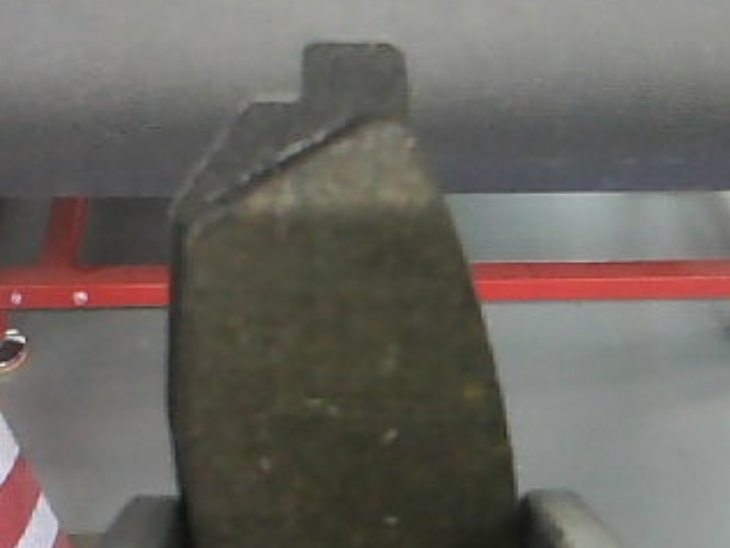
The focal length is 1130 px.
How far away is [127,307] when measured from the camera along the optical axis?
5.798ft

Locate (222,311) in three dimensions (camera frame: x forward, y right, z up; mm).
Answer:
(108, -14, -4)

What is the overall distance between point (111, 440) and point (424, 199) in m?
1.515

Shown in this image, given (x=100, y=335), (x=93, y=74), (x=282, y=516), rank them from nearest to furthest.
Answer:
(x=282, y=516) < (x=93, y=74) < (x=100, y=335)

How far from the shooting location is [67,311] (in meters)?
1.756

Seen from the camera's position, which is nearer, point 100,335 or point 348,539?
point 348,539

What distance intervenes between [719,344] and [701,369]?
0.222 feet

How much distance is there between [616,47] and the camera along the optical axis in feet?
2.171

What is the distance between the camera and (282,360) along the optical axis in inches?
4.25

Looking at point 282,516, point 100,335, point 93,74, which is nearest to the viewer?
point 282,516

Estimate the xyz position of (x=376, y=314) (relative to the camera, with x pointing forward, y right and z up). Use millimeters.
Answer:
(109, 1, -4)

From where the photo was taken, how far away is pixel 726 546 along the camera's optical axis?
145.6cm

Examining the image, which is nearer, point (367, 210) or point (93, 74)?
point (367, 210)

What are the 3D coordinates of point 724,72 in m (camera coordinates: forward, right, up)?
(0.648, 0.203, 0.114)

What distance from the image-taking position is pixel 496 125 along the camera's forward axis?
2.166 feet

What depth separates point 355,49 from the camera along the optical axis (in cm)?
13.1

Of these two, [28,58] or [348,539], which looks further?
[28,58]

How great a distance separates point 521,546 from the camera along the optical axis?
0.112 meters

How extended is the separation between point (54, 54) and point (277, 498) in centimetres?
62.8

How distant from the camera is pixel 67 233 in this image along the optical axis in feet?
5.644

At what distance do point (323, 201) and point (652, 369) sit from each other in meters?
1.653

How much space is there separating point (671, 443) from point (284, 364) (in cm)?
155.9

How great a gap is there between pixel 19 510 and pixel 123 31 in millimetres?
555
